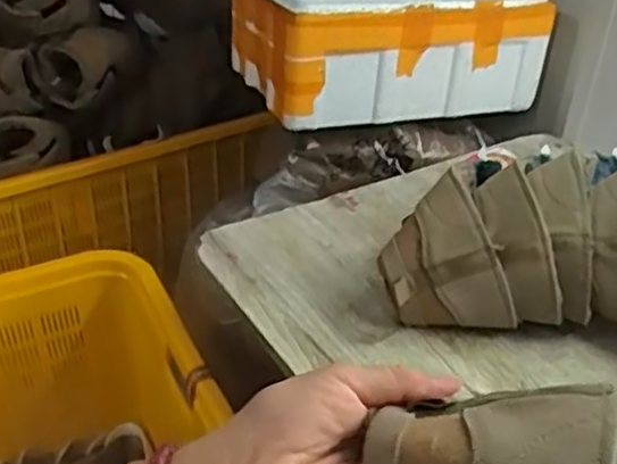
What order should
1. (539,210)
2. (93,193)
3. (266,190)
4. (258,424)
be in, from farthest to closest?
(93,193), (266,190), (539,210), (258,424)

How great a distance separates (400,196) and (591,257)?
319 mm

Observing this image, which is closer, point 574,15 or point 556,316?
point 556,316

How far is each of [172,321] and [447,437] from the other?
0.868 m

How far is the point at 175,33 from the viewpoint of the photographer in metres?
1.422

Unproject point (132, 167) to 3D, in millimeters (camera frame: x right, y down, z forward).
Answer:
(-332, -121, 1434)

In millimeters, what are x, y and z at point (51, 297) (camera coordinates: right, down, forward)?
(-358, 92, 1061)

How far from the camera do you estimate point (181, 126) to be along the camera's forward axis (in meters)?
1.467

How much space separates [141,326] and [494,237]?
0.611 meters

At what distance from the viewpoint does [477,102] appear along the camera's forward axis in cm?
111.7

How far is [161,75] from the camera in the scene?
4.658 feet

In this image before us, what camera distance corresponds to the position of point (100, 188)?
4.573 feet

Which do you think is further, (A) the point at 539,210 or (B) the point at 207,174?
(B) the point at 207,174

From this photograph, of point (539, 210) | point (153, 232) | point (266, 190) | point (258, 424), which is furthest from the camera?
point (153, 232)

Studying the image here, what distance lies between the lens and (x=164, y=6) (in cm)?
139.8

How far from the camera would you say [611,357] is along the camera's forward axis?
28.87 inches

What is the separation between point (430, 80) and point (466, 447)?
2.717ft

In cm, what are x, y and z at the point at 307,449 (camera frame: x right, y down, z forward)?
(0.0, 9.3, 31.7)

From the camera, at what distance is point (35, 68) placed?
124.6 cm

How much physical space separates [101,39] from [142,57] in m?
0.216

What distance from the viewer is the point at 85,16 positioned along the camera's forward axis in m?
1.232

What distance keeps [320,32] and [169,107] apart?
0.560 meters

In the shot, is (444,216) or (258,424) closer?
(258,424)
